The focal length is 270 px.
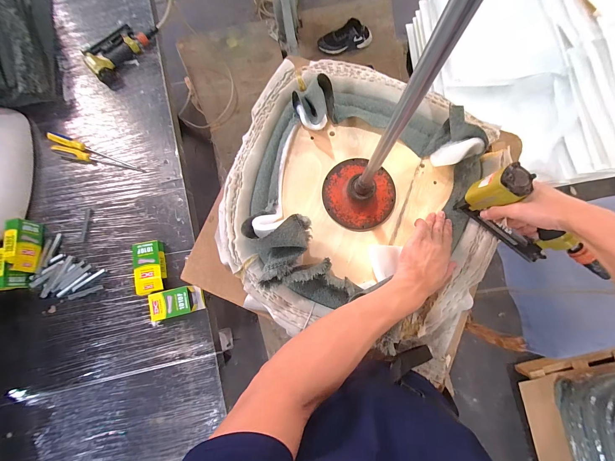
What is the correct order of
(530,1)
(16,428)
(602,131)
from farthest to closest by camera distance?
1. (530,1)
2. (602,131)
3. (16,428)

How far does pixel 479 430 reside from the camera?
4.711 feet

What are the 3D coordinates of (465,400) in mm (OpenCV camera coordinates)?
(850, 914, 1465)

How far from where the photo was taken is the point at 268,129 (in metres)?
0.581

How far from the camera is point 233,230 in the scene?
1.800ft

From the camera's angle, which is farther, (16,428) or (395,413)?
(16,428)

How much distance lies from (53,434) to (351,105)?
44.63 inches

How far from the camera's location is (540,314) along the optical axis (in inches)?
34.04

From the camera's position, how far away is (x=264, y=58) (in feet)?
4.910

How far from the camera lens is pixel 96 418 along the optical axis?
29.41 inches

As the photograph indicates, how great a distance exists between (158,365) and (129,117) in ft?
2.568

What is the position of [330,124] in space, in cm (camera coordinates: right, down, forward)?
(4.8, -22.7, 58.3)

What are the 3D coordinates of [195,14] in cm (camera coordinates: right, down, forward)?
(-73.5, -141.7, 178.8)

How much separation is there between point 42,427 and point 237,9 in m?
2.398

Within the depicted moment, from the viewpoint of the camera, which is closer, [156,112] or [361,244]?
[361,244]

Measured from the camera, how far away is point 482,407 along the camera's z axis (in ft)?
4.787

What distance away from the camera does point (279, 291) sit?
520 mm

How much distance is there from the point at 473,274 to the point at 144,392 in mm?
897

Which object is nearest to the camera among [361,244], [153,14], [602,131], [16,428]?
[361,244]

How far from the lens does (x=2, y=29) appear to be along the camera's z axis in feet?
2.783

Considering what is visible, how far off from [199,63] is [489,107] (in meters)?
1.499

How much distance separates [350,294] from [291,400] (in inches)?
8.62

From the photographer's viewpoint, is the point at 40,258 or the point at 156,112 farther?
the point at 156,112
